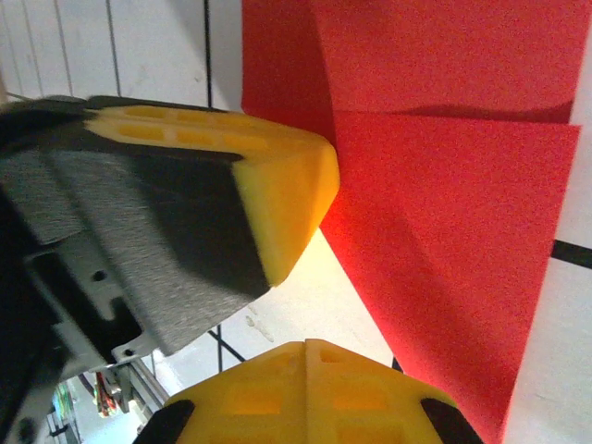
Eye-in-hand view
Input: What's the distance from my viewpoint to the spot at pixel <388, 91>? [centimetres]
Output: 9.2cm.
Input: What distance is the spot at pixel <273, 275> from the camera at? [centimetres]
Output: 9.0cm.
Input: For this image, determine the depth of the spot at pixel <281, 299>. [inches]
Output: 5.8in.
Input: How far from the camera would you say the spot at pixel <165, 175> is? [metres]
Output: 0.072m.
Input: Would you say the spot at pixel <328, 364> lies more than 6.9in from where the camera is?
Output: No.
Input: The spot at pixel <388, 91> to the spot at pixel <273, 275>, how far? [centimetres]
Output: 5.4cm.
